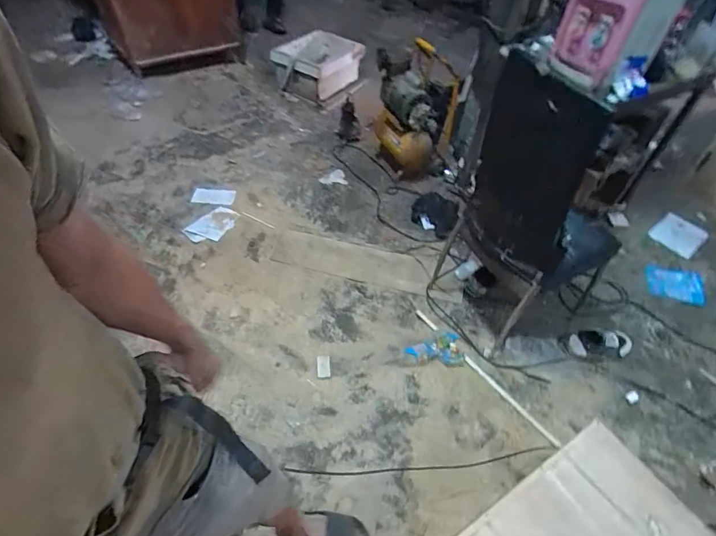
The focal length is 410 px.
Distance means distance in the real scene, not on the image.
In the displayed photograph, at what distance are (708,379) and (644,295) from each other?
427 mm

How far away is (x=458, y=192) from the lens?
2.170m

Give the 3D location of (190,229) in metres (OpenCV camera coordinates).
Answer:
(-0.791, -0.179, 1.987)

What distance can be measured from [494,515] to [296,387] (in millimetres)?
760

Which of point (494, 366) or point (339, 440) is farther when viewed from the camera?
point (494, 366)

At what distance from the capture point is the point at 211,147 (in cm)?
254.3

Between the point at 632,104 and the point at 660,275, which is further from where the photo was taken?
the point at 660,275

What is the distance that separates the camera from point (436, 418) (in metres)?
1.380

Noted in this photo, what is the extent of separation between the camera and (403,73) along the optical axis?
2008mm

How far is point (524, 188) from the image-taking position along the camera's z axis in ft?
4.562

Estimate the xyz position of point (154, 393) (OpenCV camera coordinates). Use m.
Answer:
(-0.216, 0.133, 0.438)

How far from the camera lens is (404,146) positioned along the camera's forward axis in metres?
2.233

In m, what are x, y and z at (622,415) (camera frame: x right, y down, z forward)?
(0.934, 0.523, 1.413)

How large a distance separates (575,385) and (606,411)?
12.6 cm

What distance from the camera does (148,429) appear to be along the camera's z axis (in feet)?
1.364

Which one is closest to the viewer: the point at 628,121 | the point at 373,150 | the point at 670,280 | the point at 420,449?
the point at 420,449

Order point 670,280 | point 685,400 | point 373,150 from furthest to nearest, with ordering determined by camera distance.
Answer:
point 373,150
point 670,280
point 685,400

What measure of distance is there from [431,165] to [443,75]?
0.455m

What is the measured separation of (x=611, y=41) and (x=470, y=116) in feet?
2.516

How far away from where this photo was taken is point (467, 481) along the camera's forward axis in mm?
1219

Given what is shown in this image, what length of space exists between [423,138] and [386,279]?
2.850 ft

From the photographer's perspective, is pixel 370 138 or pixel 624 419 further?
pixel 370 138

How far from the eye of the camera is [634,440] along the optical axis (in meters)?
1.361
